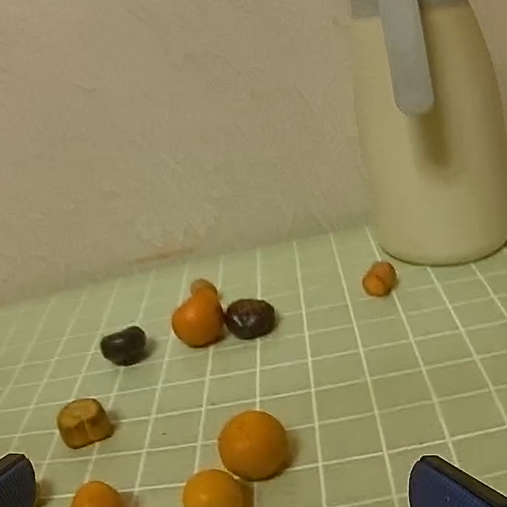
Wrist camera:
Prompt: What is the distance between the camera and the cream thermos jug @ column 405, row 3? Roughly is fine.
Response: 33 cm.

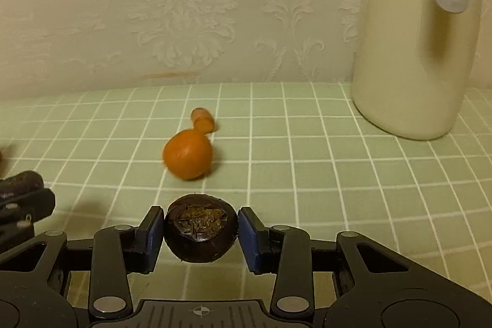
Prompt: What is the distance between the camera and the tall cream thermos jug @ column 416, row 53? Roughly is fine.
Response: 21 cm.

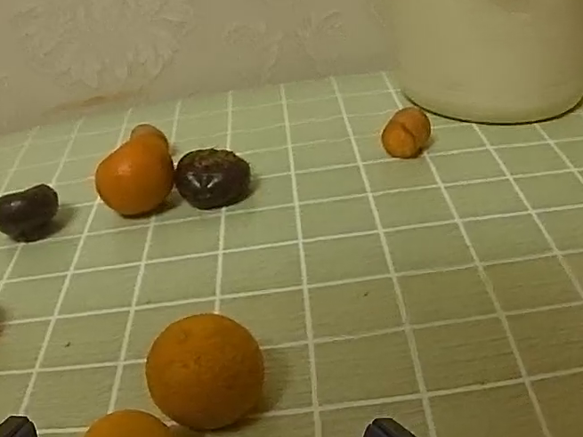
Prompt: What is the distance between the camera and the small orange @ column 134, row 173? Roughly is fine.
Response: 33 cm.

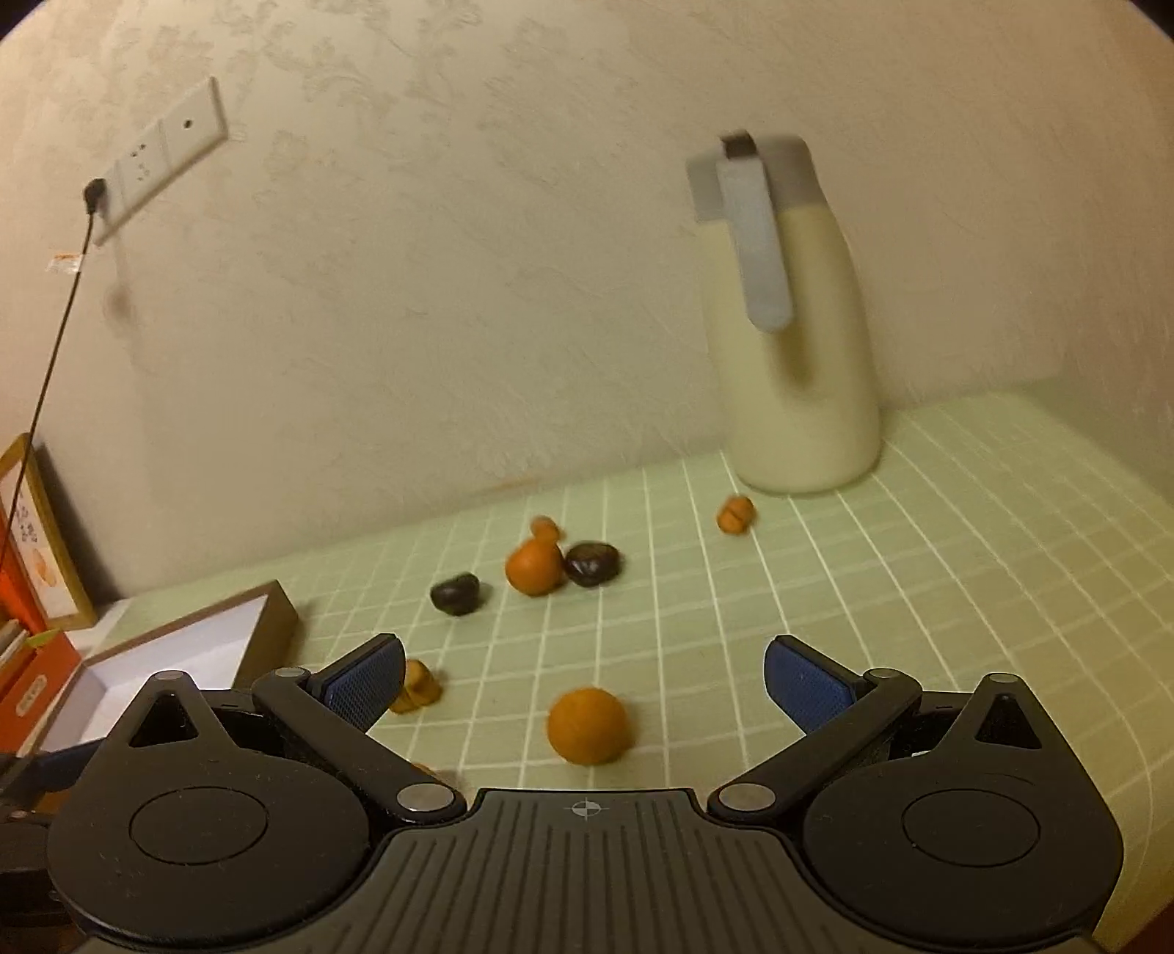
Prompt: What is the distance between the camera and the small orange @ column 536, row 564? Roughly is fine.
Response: 37 cm.

